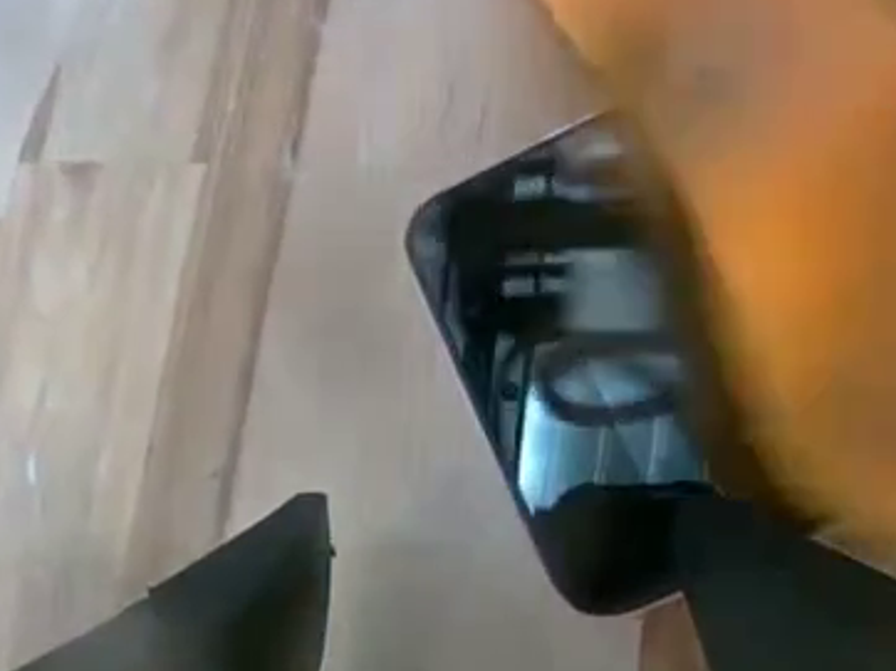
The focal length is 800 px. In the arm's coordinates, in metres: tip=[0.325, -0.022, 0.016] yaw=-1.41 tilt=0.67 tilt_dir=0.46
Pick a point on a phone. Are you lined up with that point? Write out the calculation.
Phone: at (572, 429)
Where the gripper would land if lowered straight down: (532, 551)
Error right in the picture ≈ 0.007 m
Error up in the picture ≈ 0.019 m
Picture right, in the arm's axes = (cos(yaw), sin(yaw)) = (cos(-1.41), sin(-1.41)) = (0.160, -0.987)
Picture up, in the arm's axes = (-sin(yaw), cos(yaw)) = (0.987, 0.160)
Move = error right × picture right + error up × picture up = 0.007 × (0.160, -0.987) + 0.019 × (0.987, 0.160) = (0.020, -0.004) m
New position = tip + move = (0.325, -0.022) + (0.020, -0.004) = (0.345, -0.026) m
Distance to move = √(0.020² + (-0.004)²) = 0.02040 m
Lined up (within 0.02 m)? 0.02040 ≥ 0.02, so no
